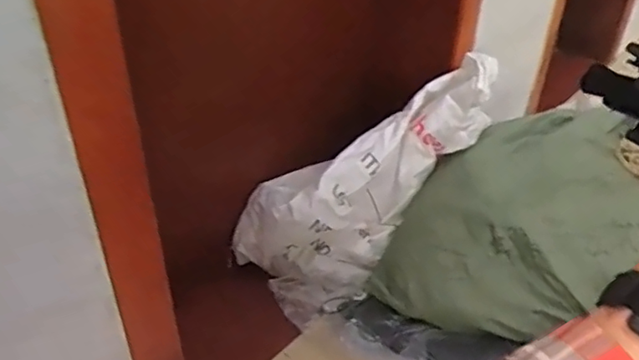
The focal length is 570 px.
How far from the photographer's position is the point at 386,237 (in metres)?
1.299

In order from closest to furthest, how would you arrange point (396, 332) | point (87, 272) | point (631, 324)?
point (631, 324) < point (87, 272) < point (396, 332)

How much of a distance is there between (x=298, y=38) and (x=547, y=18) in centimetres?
99.4

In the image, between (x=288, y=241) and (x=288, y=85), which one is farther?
(x=288, y=241)

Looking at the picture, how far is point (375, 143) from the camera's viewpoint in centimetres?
118.2

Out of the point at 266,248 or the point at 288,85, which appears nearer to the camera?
the point at 288,85

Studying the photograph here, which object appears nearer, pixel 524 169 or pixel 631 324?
pixel 631 324

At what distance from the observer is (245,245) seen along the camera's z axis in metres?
1.229

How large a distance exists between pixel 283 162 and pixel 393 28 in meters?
0.405

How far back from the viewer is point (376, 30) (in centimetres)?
107.0

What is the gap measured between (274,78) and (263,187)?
29.7 centimetres

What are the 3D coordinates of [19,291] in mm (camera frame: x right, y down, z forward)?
(-373, 139, 706)

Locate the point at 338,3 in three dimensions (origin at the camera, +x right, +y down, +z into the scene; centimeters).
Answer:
(3.1, -29.3, 94.6)

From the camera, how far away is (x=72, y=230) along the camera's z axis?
2.319ft

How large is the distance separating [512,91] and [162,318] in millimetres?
1162

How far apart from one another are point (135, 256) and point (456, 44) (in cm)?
78.6

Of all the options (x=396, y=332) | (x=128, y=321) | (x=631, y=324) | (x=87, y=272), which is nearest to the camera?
(x=631, y=324)

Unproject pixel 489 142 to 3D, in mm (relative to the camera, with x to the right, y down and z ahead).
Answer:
(390, -85, 1301)

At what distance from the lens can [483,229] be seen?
1.247 metres

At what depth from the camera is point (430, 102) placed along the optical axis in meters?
1.179

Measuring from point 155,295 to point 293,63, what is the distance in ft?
1.655

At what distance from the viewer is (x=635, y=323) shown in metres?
0.284

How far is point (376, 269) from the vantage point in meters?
1.264
